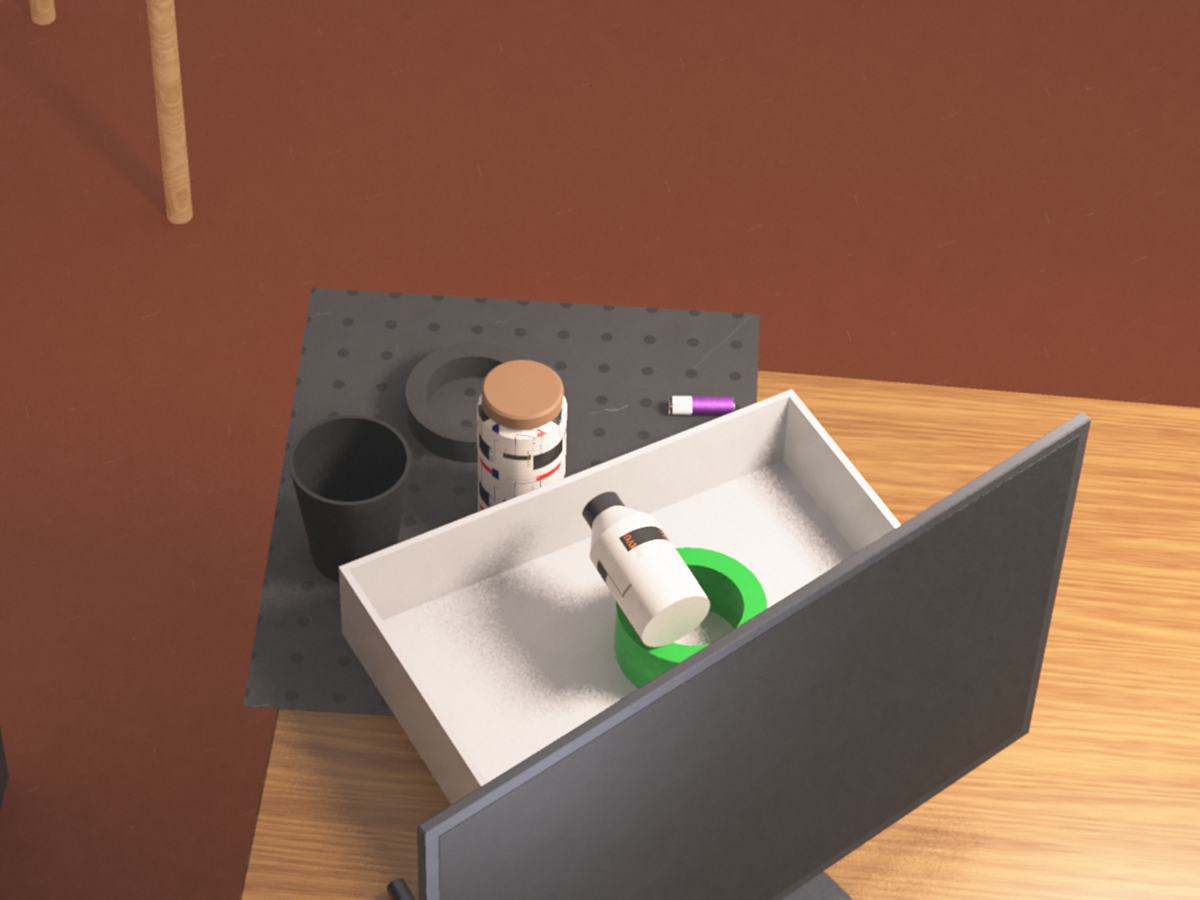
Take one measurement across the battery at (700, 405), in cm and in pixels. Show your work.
Actual size ≈ 5.1 cm
Endpoints: (669, 405), (734, 405)
Apparent size = 734 - 669 = 65 px
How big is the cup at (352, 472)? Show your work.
Actual size ≈ 10.3 cm
Endpoints: (338, 416), (373, 552)
Apparent size = √((373 - 338)² + (552 - 416)²) = 140 px
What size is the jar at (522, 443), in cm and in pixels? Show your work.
Actual size ≈ 10.0 cm
Endpoints: (522, 360), (522, 494)
Apparent size = 494 - 360 = 134 px
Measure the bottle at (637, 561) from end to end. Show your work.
Actual size ≈ 12.1 cm
Endpoints: (595, 496), (685, 635)
Apparent size = √((685 - 595)² + (635 - 496)²) = 166 px
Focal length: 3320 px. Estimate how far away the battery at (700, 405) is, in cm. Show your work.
Distance from the camera = focal length · actual size / apparent size = 3320 · 5.1 / 65 = 260.5 cm
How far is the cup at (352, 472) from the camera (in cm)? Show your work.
Distance from the camera = focal length · actual size / apparent size = 3320 · 10.3 / 140 = 244.3 cm
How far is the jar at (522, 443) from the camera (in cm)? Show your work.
Distance from the camera = focal length · actual size / apparent size = 3320 · 10.0 / 134 = 247.8 cm
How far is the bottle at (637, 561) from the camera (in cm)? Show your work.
Distance from the camera = focal length · actual size / apparent size = 3320 · 12.1 / 166 = 242.0 cm
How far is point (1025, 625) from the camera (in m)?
2.173
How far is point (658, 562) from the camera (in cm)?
234.9
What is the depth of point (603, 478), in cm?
246.2
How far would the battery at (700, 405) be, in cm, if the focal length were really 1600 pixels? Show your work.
Distance from the camera = focal length · actual size / apparent size = 1600 · 5.1 / 65 = 125.5 cm
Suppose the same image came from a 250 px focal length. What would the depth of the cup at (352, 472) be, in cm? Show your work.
Distance from the camera = focal length · actual size / apparent size = 250 · 10.3 / 140 = 18.4 cm
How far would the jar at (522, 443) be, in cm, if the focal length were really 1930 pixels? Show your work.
Distance from the camera = focal length · actual size / apparent size = 1930 · 10.0 / 134 = 144.0 cm
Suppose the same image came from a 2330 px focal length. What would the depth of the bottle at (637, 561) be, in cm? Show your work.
Distance from the camera = focal length · actual size / apparent size = 2330 · 12.1 / 166 = 169.8 cm
